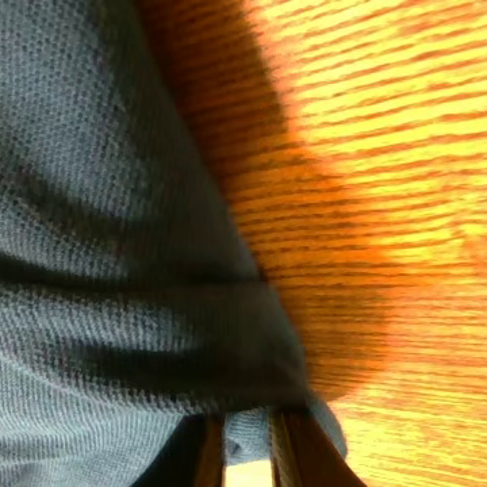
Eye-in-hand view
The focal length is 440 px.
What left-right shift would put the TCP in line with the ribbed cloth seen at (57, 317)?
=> 37 mm to the left
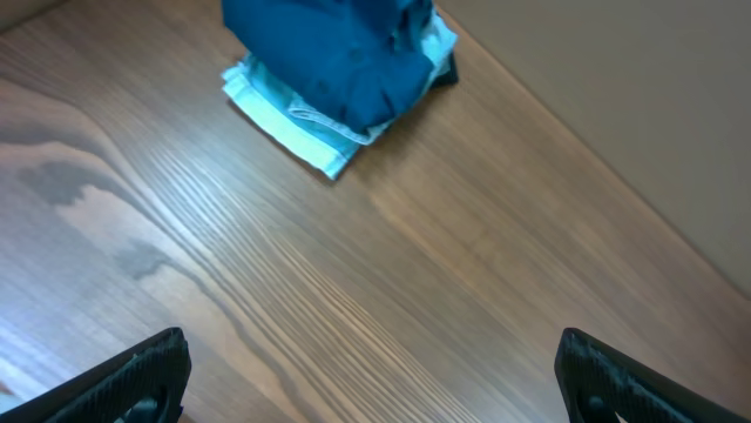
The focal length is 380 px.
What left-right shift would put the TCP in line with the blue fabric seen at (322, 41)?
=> 65 mm to the left
